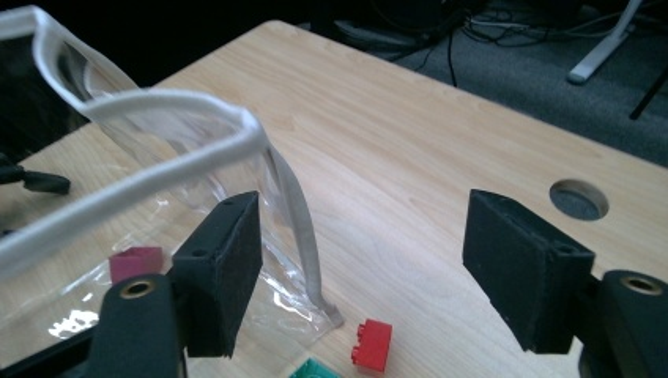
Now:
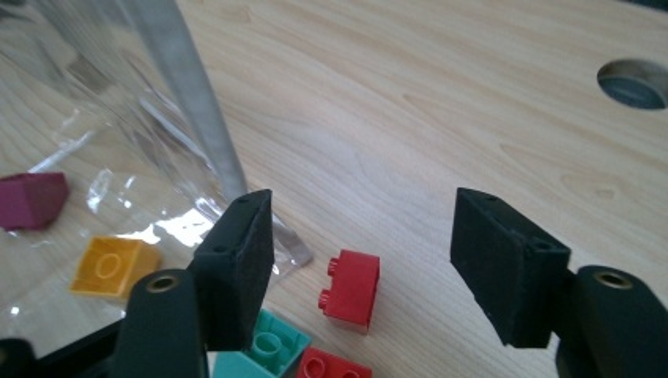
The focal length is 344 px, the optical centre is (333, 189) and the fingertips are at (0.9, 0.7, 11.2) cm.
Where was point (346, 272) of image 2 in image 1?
[370, 335]
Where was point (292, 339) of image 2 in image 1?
out of view
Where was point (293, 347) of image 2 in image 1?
out of view
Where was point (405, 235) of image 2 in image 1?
[409, 308]
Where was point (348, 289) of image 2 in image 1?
[371, 346]
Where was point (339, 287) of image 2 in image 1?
[365, 345]
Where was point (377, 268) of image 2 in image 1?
[390, 332]
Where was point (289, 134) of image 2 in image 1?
[324, 225]
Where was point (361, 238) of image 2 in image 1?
[378, 309]
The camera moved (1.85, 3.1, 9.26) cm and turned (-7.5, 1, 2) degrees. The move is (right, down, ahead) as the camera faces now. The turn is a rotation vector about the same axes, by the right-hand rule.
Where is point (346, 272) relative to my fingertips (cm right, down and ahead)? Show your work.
Match in image 1: (370, 335)
Lens distortion: small
Corrected for the turn = (370, 335) rotated by (7.5, -1, -2) degrees = (366, 283)
Shift in x = 366 − 346 = 20 px
Pixels from centre = 366 − 333 = 33 px
Depth = (focal length × move right − pixels from centre × move ahead) / shift = (344 × 1.85 − 33 × 9.26) / 20 = (636.4 − 305.58) / 20 = 330.82 / 20 = 16.5 cm
Right of the camera = (x − centre x) × depth / focal length = (346 − 333) × 16.5 / 344 = 0.6 cm
Down from the camera = (y − centre y) × depth / focal length = (272 − 189) × 16.5 / 344 = 4.0 cm
Offset = (right, down, depth) − fingertips = (0.6, 4.0, 16.5) − (0.9, 0.7, 11.2) = (-0.3, 3.3, 5.3) cm
Between the fingers? no
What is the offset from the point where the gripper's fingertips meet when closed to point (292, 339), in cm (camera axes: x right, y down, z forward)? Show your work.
Match in image 1: out of view, so can't triangulate
Depth ≈ 16.4 cm
Right of the camera = (x − centre x) × depth / focal length = (292 − 333) × 16.4 / 344 = -2.0 cm
Down from the camera = (y − centre y) × depth / focal length = (339 − 189) × 16.4 / 344 = 7.2 cm
Offset = (right, down, depth) − fingertips = (-2.0, 7.2, 16.4) − (0.9, 0.7, 11.2) = (-2.9, 6.5, 5.2) cm
Between the fingers? no
